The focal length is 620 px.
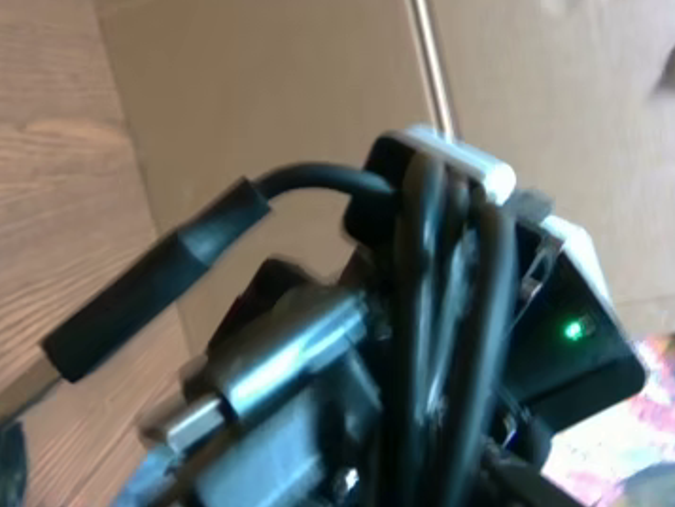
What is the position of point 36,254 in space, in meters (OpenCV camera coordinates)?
(-0.313, 0.002, 0.602)

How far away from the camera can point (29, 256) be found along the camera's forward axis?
23.15 inches

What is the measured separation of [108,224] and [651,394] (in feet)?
2.438

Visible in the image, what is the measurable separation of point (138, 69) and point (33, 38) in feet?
0.631

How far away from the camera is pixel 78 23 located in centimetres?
77.4

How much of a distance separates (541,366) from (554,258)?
0.047m

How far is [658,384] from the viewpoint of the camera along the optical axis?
0.878 m

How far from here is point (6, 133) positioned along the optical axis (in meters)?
0.587

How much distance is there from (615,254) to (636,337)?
11.4cm

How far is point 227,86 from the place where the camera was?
0.832 m

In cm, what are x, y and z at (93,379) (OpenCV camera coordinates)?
(-27.5, 14.3, 66.6)

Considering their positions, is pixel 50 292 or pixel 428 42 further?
pixel 428 42

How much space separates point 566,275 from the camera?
0.260 meters

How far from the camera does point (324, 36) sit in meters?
0.805

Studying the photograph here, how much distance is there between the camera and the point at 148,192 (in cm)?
88.3

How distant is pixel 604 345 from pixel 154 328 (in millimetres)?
671

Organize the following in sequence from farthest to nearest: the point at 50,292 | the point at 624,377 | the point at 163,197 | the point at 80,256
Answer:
the point at 163,197
the point at 80,256
the point at 50,292
the point at 624,377

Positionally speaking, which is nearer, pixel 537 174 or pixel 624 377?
pixel 624 377

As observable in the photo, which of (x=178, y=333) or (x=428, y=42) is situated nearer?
(x=428, y=42)

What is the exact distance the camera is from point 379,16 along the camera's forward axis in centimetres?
79.2

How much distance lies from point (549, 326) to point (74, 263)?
21.82 inches

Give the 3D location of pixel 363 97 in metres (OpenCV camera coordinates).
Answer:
(0.032, -0.206, 0.819)

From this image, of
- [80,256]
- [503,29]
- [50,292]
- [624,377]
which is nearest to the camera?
[624,377]
